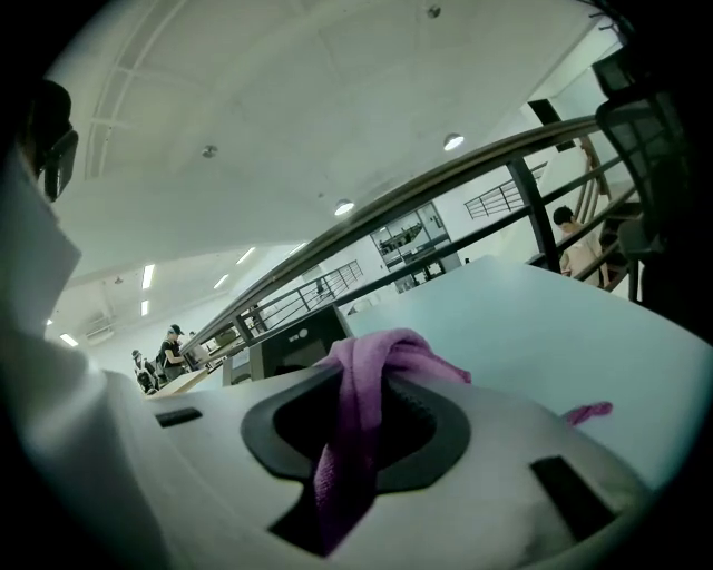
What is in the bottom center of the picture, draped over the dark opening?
A strip of purple fabric

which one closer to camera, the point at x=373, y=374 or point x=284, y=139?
the point at x=373, y=374

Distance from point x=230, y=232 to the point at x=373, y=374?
3.35 meters

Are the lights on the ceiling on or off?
On

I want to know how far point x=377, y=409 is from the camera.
0.09 meters

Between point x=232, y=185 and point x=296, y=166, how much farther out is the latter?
0.69 meters

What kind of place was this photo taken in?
A large indoor room with white walls

